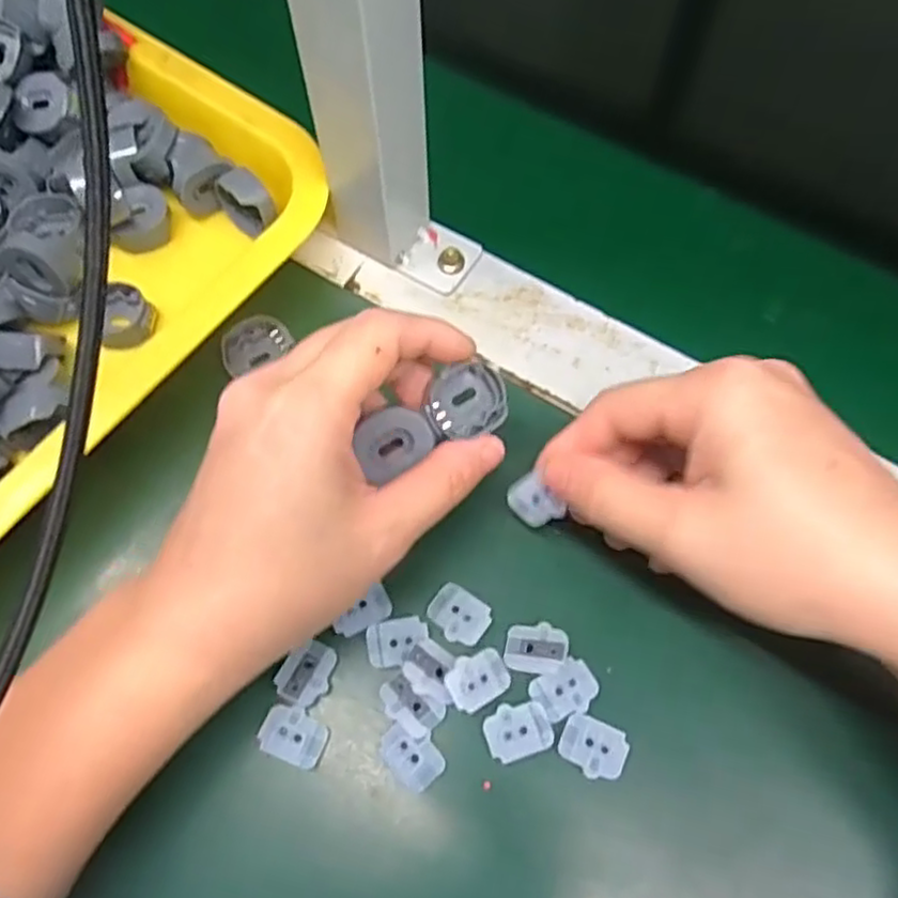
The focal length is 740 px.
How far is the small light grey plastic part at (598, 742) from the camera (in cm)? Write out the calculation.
Edges: (561, 734), (624, 764)
Physical span ≈ 2.3 cm
Apparent span = √((624 - 561)² + (764 - 734)²) = 70 px
Distance from the camera = focal length · physical span / apparent span = 740 · 2.3 / 70 = 24.3 cm
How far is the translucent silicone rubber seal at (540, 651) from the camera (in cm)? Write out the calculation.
Edges: (504, 648), (569, 648)
Physical span ≈ 2.2 cm
Apparent span = 569 - 504 = 65 px
Distance from the camera = focal length · physical span / apparent span = 740 · 2.2 / 65 = 25.0 cm
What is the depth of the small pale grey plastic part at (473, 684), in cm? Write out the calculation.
Edges: (449, 694), (505, 665)
Physical span ≈ 2.1 cm
Apparent span = √((505 - 449)² + (694 - 665)²) = 63 px
Distance from the camera = focal length · physical span / apparent span = 740 · 2.1 / 63 = 24.7 cm
